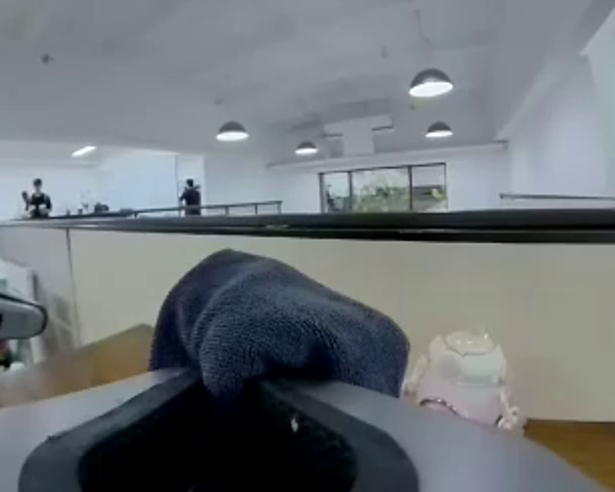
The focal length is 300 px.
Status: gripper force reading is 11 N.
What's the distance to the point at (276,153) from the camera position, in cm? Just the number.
618.9
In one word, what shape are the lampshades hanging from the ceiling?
Dome
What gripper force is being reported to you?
The reported gripper force is 11 N.
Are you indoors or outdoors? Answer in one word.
Indoors
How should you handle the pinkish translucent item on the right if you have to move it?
Gently, with a light grip.
